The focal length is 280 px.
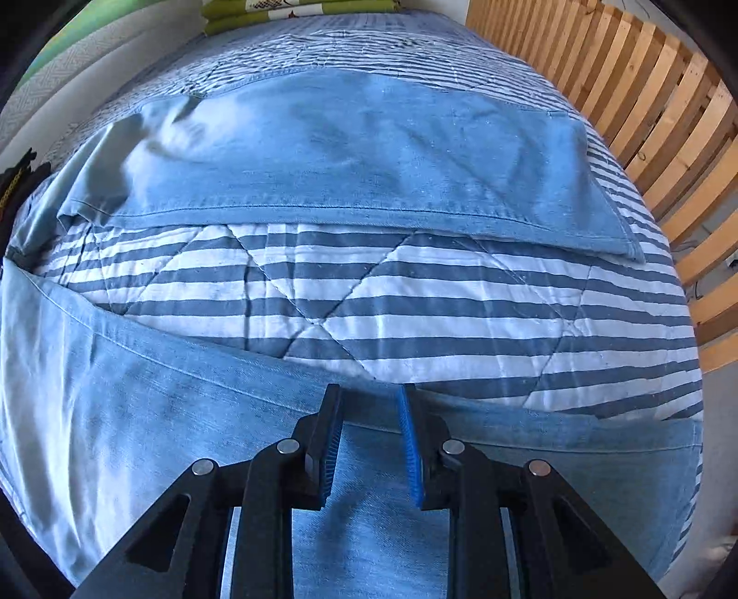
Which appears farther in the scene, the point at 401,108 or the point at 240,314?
the point at 401,108

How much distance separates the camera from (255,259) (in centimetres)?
14.6

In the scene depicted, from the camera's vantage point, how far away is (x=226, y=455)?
0.10m

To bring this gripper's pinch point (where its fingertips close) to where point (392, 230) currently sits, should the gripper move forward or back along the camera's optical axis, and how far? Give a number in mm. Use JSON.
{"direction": "forward", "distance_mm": 29}

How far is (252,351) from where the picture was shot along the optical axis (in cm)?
12.6

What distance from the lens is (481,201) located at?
0.527ft

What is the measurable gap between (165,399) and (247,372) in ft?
0.16

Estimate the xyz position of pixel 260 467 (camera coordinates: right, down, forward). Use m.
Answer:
(-0.028, 0.039, 0.063)

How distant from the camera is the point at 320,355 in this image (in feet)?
0.42

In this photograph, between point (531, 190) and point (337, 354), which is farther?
point (531, 190)

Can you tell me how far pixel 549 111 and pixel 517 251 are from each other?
0.852 ft

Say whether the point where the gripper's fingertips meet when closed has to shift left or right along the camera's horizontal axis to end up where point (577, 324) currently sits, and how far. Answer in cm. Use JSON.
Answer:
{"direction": "right", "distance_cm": 12.4}

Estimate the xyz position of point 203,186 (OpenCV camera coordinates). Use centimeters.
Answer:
(-11.8, -9.3, 16.4)

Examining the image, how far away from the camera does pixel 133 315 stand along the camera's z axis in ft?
0.42

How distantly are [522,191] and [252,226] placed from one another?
18.4 cm

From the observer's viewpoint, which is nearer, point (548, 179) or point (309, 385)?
point (309, 385)

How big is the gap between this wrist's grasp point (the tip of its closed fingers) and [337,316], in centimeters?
4.0

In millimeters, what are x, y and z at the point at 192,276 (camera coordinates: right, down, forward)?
(-99, -23, 139)

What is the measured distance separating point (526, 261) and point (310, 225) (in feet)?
0.43

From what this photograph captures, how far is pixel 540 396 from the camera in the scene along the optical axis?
0.12 meters

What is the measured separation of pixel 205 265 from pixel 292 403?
94 millimetres

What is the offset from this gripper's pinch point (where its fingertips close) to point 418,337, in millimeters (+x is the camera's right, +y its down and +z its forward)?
(22, -27, 1)

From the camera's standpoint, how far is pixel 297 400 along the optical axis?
4.42 inches

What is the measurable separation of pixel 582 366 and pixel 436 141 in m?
0.18

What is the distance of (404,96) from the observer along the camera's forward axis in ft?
0.69
